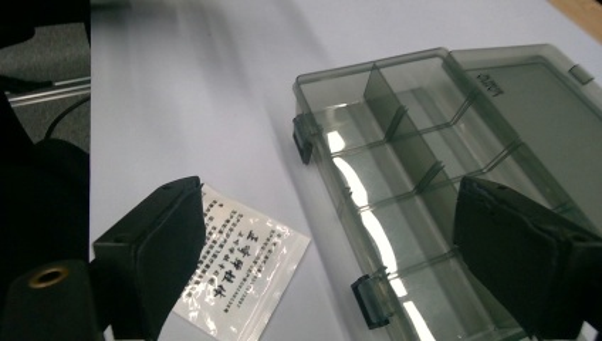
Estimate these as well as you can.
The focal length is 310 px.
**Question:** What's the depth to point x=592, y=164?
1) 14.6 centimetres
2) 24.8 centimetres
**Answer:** 2

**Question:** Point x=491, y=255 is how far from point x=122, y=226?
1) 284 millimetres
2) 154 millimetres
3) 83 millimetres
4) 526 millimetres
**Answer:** 3

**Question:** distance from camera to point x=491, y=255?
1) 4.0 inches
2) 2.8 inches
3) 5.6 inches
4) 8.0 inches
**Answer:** 2

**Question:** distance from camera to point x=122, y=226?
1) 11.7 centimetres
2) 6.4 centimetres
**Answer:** 2

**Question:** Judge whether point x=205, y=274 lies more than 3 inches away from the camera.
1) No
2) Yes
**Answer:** 2

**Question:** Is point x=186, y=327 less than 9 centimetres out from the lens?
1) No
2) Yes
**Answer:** 1

